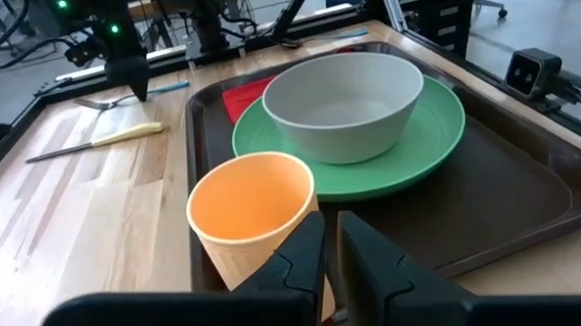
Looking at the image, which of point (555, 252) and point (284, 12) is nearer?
point (555, 252)

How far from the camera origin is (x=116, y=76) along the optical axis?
20.94 inches

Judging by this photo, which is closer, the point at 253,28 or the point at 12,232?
the point at 12,232

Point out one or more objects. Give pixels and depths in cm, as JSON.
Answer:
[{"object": "cup", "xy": [252, 215], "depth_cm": 27.1}]

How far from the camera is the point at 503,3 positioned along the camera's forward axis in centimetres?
298.0

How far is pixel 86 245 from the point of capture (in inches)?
13.86

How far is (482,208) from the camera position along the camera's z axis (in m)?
0.284

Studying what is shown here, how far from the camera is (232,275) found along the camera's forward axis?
0.702 ft

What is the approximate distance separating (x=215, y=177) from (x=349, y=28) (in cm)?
60.7

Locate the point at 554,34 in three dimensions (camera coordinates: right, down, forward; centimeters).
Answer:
(190.9, -93.1, 231.3)

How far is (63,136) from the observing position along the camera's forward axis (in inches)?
22.71

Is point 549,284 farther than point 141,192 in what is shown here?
No

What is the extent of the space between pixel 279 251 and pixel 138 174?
41.4 cm

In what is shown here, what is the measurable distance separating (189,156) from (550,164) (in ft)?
1.253

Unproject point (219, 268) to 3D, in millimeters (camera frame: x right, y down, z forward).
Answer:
(-47, 70, 219)

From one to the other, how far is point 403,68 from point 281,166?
0.208 m

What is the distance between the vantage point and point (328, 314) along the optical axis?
21.5cm

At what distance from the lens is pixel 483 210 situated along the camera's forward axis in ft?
0.926
